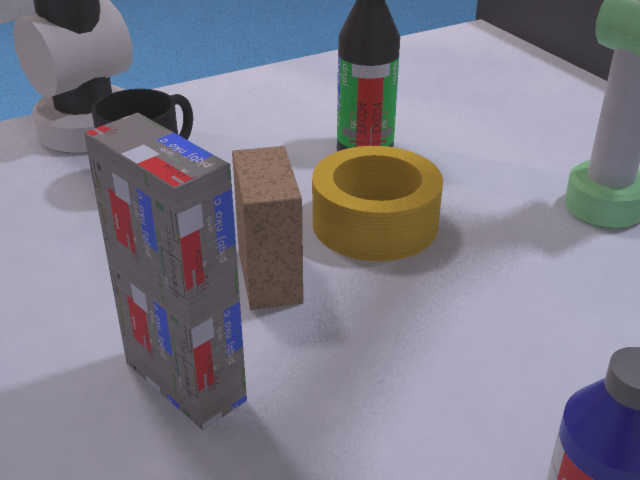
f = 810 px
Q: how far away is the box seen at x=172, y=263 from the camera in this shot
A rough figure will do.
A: ~452 millimetres
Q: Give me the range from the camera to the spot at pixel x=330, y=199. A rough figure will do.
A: ~659 millimetres
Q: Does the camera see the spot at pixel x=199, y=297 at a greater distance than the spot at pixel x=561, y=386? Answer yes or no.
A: no
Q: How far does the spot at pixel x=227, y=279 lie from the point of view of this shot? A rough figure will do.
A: ~475 millimetres
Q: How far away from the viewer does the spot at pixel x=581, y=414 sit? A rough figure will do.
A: ~400 millimetres
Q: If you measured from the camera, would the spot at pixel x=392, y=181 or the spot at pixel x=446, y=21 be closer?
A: the spot at pixel x=392, y=181
